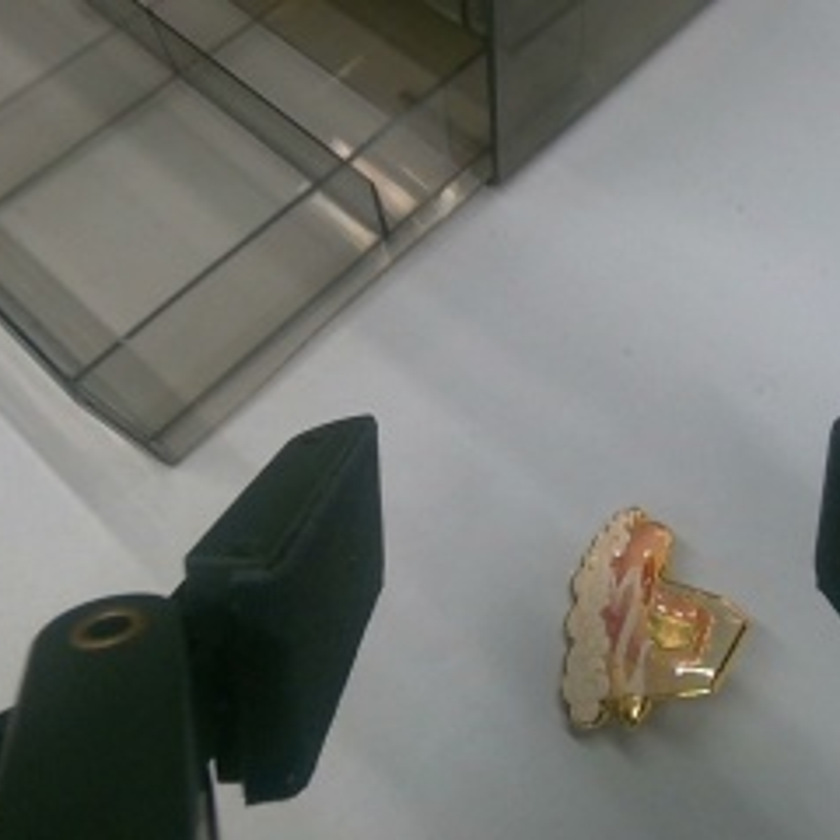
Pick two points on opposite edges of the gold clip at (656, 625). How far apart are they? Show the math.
Actual size ≈ 2.9 cm
Opposite edges: (656, 523), (656, 698)
Size in the image = 698 - 523 = 175 px
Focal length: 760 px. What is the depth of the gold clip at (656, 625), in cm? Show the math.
Depth = focal length · actual size / size in the image = 760 · 2.9 / 175 = 12.6 cm
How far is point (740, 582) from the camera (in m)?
0.138
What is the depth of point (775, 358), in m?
0.158
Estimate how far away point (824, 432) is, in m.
0.151
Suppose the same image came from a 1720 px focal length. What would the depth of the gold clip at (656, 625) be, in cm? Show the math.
Depth = focal length · actual size / size in the image = 1720 · 2.9 / 175 = 28.5 cm
